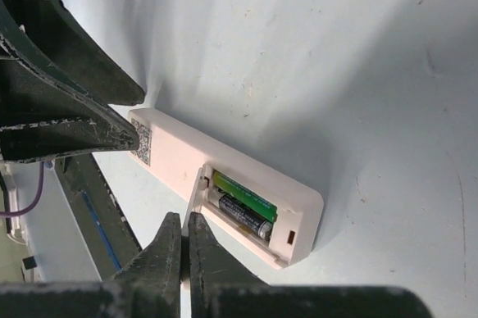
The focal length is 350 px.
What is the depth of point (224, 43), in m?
0.186
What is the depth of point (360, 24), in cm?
12.7
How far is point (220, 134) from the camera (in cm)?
20.2
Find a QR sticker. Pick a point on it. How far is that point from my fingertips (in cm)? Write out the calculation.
Where the fingertips would meet: pixel (186, 218), depth ≈ 14.9 cm
QR sticker: pixel (143, 152), depth ≈ 23.7 cm
Ahead = object depth - fingertip depth = 23.7 - 14.9 = 8.8 cm
Right of the fingertips ≈ -3.0 cm
Down from the fingertips ≈ -3.4 cm
Straight-line distance = sqrt(ahead^2 + right^2 + down^2) = sqrt(8.8^2 + (-3.0)^2 + (-3.4)^2) = 9.9 cm
